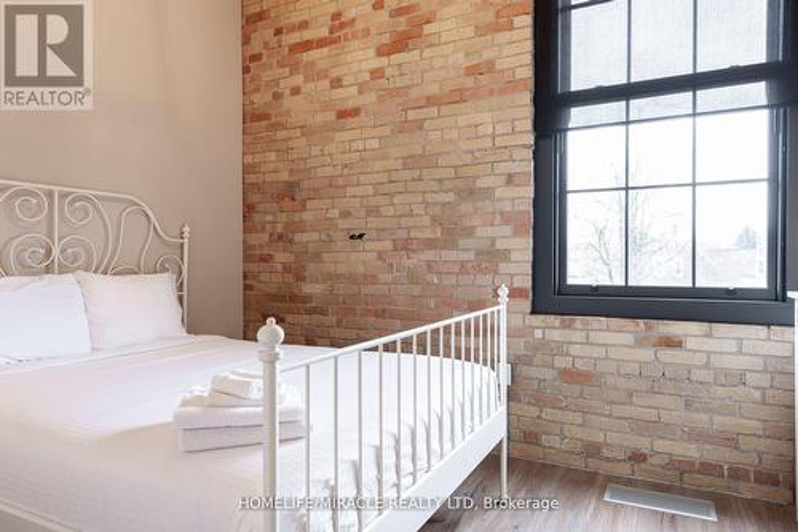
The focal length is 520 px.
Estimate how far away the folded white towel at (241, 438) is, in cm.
116.4
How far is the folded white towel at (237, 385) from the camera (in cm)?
118.4
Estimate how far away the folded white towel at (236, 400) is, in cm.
117.1
